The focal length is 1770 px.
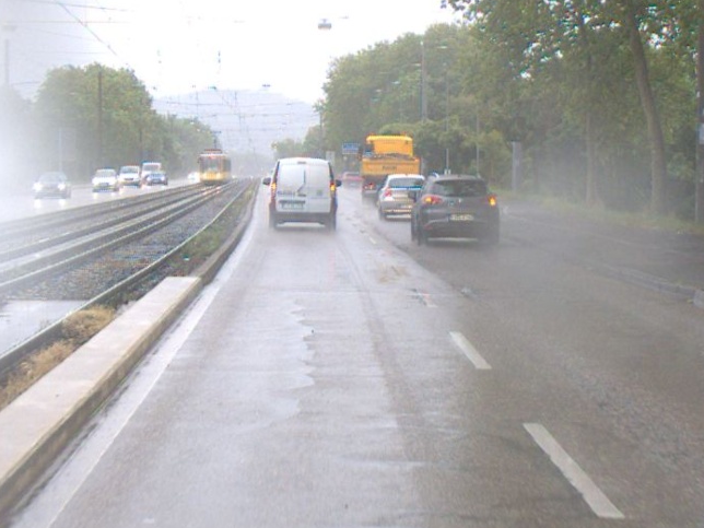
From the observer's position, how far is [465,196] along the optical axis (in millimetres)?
35958

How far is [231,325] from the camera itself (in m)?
17.4

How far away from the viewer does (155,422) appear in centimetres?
1084

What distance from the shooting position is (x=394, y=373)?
44.6 feet

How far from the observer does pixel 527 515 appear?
813 cm

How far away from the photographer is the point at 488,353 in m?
15.3

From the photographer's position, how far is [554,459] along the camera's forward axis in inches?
381

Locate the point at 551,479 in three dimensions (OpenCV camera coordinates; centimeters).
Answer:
(101, 103, 898)

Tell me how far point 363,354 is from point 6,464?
640 cm

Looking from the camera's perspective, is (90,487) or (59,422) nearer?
(90,487)

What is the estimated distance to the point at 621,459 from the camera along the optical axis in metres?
9.55

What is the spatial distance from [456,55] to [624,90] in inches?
268

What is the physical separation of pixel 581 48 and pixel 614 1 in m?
1.67

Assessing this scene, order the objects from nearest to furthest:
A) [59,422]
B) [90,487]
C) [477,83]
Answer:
[90,487] → [59,422] → [477,83]

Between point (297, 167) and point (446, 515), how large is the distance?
3639 centimetres

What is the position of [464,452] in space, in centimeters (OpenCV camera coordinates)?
(61, 97, 967)

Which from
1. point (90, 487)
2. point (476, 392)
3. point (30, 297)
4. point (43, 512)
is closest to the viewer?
point (43, 512)

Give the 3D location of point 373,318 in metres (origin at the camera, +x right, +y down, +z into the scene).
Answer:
(0.23, 0.53, 18.28)

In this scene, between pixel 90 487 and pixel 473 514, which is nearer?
pixel 473 514

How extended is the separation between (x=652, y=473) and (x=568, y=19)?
1731 inches

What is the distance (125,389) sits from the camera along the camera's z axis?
488 inches

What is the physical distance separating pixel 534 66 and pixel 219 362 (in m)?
39.2

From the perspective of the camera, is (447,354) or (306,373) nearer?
(306,373)
